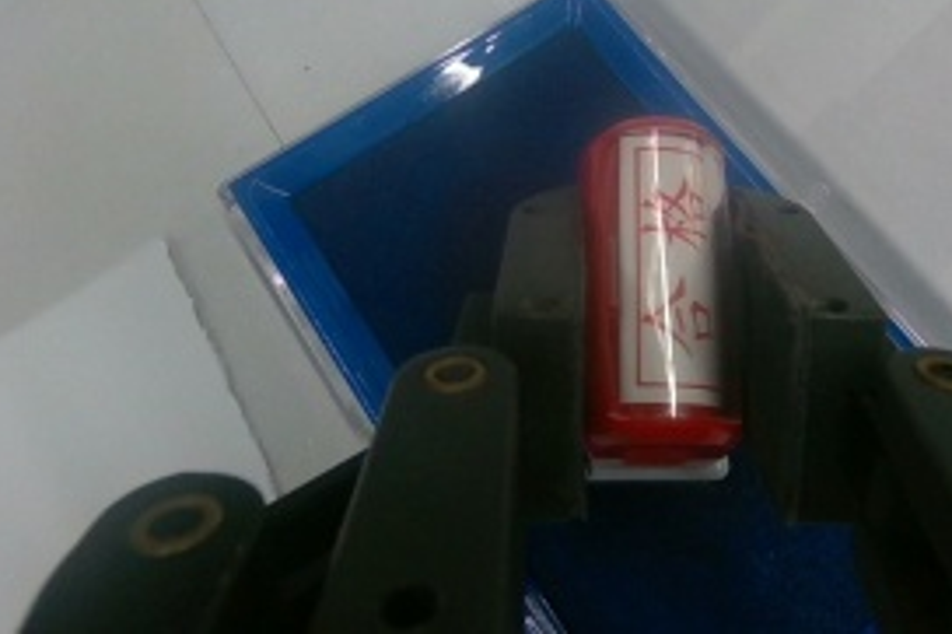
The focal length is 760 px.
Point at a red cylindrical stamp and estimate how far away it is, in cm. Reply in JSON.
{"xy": [663, 397], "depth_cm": 8.3}
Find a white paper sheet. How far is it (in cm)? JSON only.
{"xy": [85, 408], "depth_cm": 14.1}
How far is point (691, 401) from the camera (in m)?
0.08
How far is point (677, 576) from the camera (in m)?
0.12
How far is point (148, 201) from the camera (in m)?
0.16
